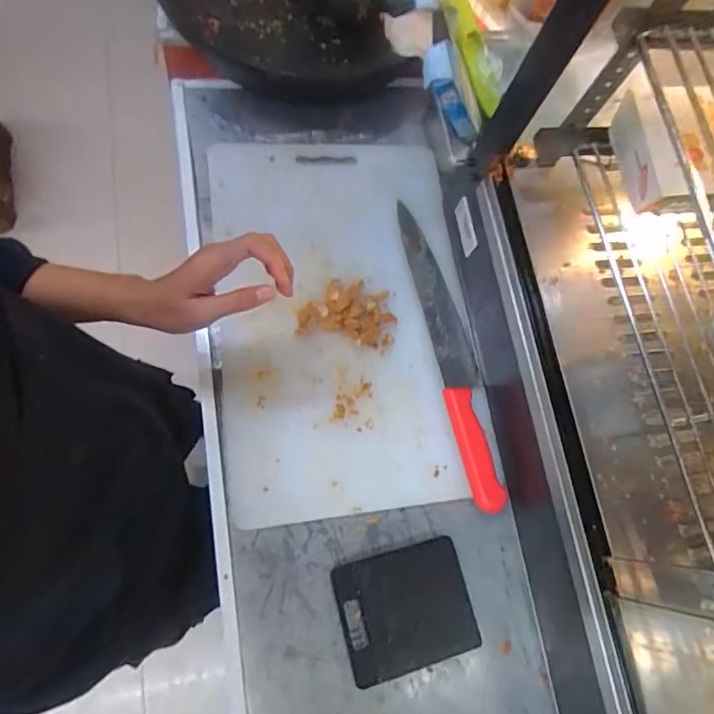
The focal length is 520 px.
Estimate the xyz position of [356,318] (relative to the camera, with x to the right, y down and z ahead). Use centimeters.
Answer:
(-0.1, -4.2, 56.1)

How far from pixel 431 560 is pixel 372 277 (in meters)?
0.31

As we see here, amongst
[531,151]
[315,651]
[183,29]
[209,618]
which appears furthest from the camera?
[209,618]

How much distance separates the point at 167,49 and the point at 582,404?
2.231 ft

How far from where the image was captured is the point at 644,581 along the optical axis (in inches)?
17.82

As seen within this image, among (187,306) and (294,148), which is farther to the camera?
(294,148)

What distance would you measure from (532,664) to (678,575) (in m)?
0.17

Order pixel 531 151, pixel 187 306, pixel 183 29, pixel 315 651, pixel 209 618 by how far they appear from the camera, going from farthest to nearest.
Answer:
pixel 209 618
pixel 183 29
pixel 531 151
pixel 315 651
pixel 187 306

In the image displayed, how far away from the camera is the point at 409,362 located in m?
0.56

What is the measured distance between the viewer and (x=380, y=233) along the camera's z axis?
61.7 centimetres

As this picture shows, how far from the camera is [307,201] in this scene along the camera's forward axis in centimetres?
61.7

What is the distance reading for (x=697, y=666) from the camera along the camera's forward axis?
43.3cm

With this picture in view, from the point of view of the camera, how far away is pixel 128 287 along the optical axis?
15.73 inches

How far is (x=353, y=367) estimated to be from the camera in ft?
1.79

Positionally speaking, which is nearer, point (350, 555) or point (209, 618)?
point (350, 555)

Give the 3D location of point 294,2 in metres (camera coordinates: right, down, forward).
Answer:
(-0.076, -0.435, 0.633)

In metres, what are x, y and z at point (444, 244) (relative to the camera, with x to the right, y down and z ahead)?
(0.104, -0.134, 0.617)

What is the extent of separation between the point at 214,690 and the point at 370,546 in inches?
14.65

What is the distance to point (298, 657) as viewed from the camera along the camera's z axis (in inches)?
18.52

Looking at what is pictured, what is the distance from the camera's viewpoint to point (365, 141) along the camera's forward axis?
0.65 m

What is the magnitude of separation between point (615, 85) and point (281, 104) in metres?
0.37

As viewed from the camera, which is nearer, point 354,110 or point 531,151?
point 531,151

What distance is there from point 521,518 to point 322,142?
19.59 inches
